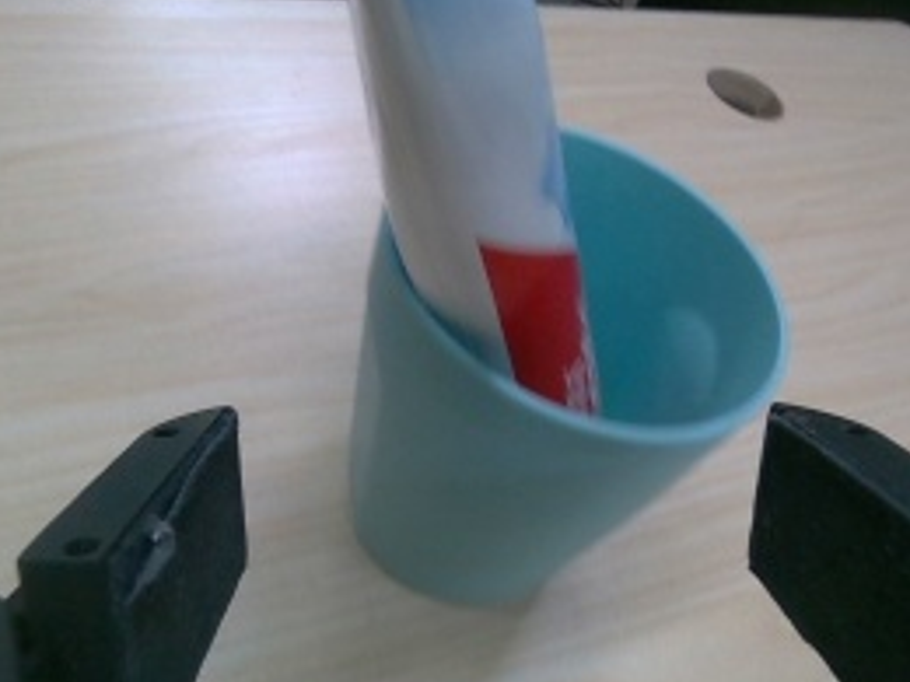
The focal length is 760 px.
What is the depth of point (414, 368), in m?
0.138
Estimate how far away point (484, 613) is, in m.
0.211
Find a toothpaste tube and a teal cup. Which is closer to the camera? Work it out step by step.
Toothpaste tube: at (449, 43), depth ≈ 8.8 cm
Teal cup: at (495, 480), depth ≈ 14.8 cm
Comparison: 8.8 < 14.8
Closer to the camera: toothpaste tube
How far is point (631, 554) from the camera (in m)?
0.235
